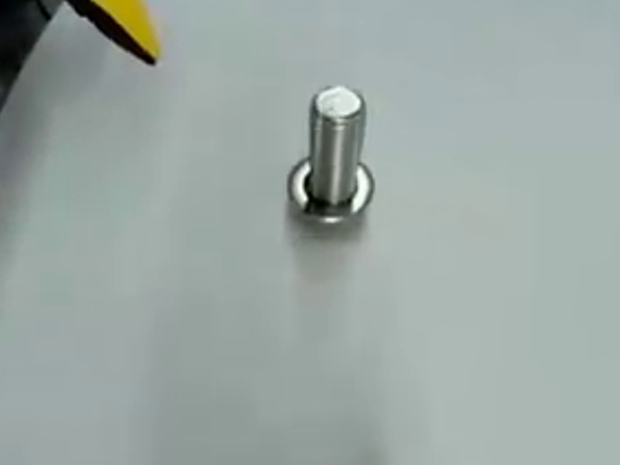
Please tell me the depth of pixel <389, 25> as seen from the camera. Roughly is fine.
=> 29 centimetres
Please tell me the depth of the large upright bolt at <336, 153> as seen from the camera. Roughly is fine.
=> 17 centimetres
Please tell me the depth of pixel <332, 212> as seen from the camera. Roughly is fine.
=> 20 centimetres
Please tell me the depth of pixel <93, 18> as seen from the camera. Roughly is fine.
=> 19 centimetres
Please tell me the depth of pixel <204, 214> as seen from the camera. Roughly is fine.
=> 22 centimetres
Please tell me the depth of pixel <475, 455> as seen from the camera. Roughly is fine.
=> 16 centimetres
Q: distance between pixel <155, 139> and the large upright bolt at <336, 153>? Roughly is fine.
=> 12 centimetres
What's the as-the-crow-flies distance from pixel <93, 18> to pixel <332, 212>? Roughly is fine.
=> 15 centimetres
